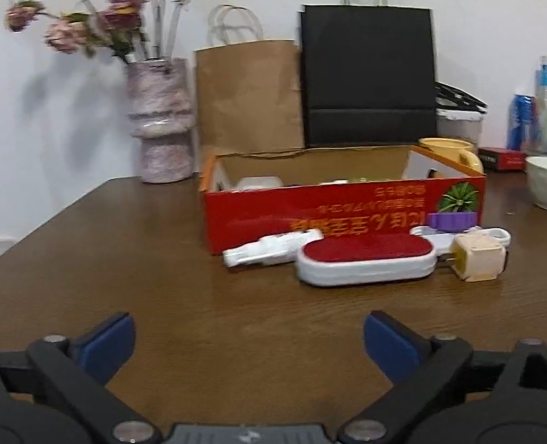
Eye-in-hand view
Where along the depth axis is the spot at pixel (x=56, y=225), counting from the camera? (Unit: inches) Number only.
21.3
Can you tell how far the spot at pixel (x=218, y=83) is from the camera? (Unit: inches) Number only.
29.4
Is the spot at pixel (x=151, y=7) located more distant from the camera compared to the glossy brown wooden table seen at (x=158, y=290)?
yes
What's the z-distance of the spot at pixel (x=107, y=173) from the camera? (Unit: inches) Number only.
33.9
